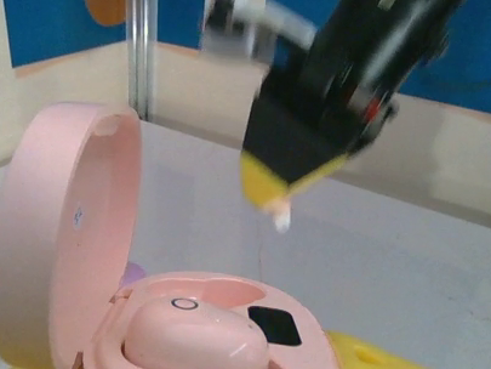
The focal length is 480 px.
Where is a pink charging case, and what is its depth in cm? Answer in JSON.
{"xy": [62, 311], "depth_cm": 7.4}
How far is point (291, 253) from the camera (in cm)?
54.4
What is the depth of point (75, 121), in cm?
7.0
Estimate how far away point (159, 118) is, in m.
0.942
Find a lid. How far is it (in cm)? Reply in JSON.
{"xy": [97, 159], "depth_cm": 9.0}
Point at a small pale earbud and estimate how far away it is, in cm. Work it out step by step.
Pixel: (199, 341)
Opposite edges: (131, 319), (267, 367)
Apparent size = √((267 − 131)² + (367 − 319)²) = 144 px
Actual size ≈ 2.2 cm
Distance = focal length × actual size / apparent size = 480 × 2.2 / 144 = 7.3 cm
